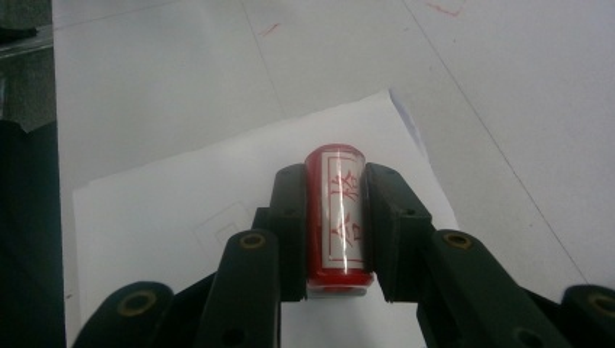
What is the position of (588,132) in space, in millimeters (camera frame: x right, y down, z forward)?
(138, -20, 154)

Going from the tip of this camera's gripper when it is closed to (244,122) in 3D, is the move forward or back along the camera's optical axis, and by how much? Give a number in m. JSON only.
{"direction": "forward", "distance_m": 0.042}

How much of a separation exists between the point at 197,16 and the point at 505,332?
0.653ft

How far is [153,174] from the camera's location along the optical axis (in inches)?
5.49

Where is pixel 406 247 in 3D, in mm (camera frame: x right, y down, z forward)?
(24, 18, 75)

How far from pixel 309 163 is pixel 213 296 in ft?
0.204

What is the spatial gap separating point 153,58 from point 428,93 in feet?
0.482

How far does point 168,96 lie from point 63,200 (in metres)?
0.067

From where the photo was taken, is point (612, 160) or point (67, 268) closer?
point (67, 268)

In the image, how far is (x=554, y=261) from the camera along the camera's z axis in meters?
0.130

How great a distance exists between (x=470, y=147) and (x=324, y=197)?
0.308 feet

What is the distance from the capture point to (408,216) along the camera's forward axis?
0.073 m

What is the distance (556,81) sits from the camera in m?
0.165

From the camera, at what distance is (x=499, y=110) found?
15.8 centimetres

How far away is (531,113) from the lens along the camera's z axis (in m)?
0.158

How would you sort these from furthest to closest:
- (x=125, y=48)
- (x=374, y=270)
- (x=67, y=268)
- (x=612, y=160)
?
(x=125, y=48), (x=612, y=160), (x=67, y=268), (x=374, y=270)

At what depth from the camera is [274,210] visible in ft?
0.260

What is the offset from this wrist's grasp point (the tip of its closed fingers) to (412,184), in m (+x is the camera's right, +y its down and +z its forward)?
(0.038, -0.002, 0.026)

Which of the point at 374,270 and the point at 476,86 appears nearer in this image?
the point at 374,270

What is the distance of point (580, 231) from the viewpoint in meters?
0.135

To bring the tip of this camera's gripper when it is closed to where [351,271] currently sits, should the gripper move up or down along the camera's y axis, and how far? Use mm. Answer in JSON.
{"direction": "down", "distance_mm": 20}

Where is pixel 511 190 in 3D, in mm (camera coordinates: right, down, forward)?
(93, 8, 142)

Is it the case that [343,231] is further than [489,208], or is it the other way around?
[489,208]

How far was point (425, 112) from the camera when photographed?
6.20 inches

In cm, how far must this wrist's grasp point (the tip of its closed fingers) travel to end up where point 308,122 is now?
5.0

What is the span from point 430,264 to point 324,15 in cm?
16.0

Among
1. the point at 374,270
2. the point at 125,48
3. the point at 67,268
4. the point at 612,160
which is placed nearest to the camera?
the point at 374,270
